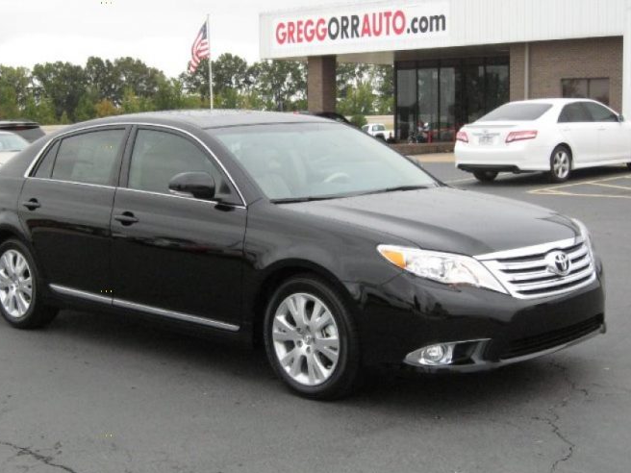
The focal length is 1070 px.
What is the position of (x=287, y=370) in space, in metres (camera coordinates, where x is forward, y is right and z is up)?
(6.12, -0.16, -0.77)

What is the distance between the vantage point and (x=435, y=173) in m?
24.5

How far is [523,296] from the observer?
5734mm

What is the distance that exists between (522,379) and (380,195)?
1428 mm

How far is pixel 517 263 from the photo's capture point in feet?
19.1

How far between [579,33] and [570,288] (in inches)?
1062

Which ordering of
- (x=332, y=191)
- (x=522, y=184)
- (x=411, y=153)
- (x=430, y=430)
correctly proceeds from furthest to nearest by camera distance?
(x=411, y=153) → (x=522, y=184) → (x=332, y=191) → (x=430, y=430)

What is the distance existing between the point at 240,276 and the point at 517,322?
1.67m

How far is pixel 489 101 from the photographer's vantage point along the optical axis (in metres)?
39.4

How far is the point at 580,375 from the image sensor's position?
6464 millimetres

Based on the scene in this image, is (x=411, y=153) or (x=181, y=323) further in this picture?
(x=411, y=153)

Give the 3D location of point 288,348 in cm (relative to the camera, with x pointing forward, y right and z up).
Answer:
(617, -16, -65)

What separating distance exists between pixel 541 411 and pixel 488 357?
1.40 feet

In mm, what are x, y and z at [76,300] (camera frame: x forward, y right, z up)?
(7534, -1694, -453)

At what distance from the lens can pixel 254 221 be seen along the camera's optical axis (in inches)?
250

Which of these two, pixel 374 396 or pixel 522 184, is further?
pixel 522 184

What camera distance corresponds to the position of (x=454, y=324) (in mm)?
5596

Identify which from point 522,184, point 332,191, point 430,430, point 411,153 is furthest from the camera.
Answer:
point 411,153

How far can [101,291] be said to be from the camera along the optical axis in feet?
24.0

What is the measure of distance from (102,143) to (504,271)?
10.8 ft

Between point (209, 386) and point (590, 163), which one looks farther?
point (590, 163)

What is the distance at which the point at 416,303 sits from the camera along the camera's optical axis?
5616 mm

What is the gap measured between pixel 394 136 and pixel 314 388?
37485mm
